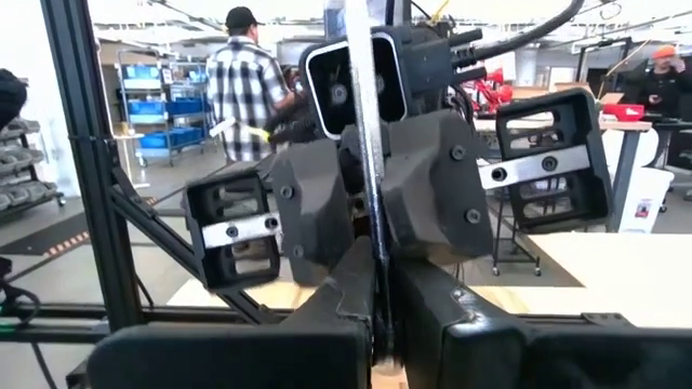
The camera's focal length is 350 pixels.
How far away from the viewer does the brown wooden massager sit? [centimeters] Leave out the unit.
Not in frame

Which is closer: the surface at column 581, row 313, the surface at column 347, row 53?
surface at column 347, row 53

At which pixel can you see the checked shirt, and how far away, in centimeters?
column 254, row 88, 218.0 centimeters

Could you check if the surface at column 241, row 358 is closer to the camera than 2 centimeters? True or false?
False

